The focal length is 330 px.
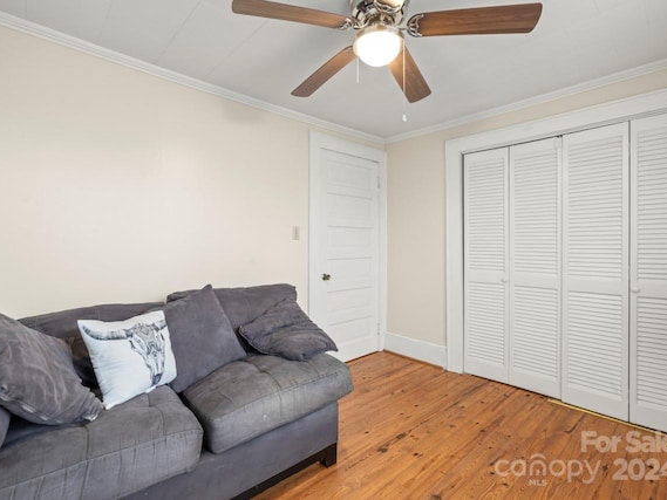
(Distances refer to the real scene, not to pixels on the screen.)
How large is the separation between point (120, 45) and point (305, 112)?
4.83 feet

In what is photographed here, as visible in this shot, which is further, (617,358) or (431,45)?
(617,358)

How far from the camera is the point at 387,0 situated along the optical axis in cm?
139

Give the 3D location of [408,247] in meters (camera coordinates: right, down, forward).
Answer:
(0.81, -0.03, 3.67)

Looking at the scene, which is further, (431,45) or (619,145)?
(619,145)

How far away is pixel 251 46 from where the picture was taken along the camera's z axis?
2.01 metres

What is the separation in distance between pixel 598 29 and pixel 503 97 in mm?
888

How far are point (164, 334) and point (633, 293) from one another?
304 cm

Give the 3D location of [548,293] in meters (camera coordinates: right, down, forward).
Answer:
(1.75, 0.35, 2.77)

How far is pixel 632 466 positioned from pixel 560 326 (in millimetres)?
1007

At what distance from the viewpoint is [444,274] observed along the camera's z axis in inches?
132

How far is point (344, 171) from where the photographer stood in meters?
3.48

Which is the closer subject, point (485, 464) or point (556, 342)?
point (485, 464)

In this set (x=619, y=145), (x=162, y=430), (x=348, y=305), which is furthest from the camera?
(x=348, y=305)

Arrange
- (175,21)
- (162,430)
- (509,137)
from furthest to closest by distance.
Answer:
(509,137)
(175,21)
(162,430)

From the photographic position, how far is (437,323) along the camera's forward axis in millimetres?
3421

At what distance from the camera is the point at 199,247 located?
2.50m

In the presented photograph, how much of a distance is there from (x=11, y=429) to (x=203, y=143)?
6.46ft

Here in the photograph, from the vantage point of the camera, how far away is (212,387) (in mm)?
1660

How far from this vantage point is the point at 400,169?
3739 millimetres

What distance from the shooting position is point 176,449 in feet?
4.26

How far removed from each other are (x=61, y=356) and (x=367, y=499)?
1584 millimetres

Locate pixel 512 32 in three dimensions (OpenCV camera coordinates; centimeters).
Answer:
(75, -92, 142)
